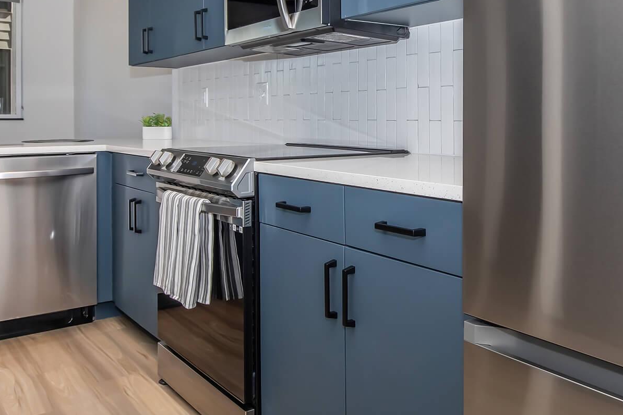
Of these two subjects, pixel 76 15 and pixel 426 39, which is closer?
pixel 426 39

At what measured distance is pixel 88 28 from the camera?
519cm

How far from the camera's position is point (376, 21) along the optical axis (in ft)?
6.53

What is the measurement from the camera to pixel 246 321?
2.03 metres

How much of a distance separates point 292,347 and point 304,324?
4.0 inches

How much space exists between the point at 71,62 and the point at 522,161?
17.6ft

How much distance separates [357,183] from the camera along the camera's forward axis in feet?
5.12

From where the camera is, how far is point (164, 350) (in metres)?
2.59

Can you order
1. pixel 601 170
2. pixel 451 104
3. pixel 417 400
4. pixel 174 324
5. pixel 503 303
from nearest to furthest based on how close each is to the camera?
pixel 601 170 < pixel 503 303 < pixel 417 400 < pixel 451 104 < pixel 174 324

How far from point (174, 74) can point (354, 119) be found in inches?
70.8

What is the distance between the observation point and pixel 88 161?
3359 mm

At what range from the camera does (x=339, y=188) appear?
163 centimetres

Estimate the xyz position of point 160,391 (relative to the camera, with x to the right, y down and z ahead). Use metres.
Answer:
(-0.57, 0.69, 2.60)

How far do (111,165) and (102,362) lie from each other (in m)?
1.02

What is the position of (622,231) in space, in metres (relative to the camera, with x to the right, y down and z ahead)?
(0.43, 0.03, 0.87)

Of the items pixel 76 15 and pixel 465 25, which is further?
pixel 76 15

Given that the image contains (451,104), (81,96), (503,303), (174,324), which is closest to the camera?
(503,303)

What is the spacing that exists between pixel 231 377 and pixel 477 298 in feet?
3.84

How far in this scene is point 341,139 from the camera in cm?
253

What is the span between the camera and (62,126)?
223 inches

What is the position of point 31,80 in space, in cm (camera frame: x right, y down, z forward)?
(-237, -110, 548)

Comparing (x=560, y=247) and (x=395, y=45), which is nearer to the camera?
(x=560, y=247)

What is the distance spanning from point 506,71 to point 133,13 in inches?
114
